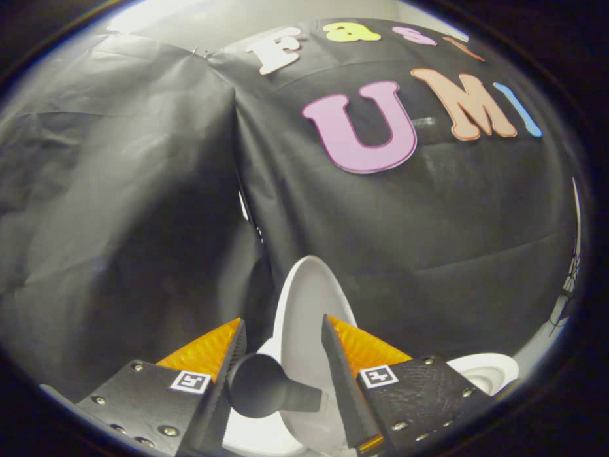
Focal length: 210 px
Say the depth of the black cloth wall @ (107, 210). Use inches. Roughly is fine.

About 10 in.

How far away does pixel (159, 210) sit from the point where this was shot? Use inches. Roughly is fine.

About 13 in.

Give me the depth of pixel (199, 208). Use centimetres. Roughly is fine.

About 44 cm.

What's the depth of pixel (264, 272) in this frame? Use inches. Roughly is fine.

About 22 in.

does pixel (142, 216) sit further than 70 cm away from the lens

Nope.

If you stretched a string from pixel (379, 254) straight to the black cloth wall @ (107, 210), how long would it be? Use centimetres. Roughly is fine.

About 69 cm.

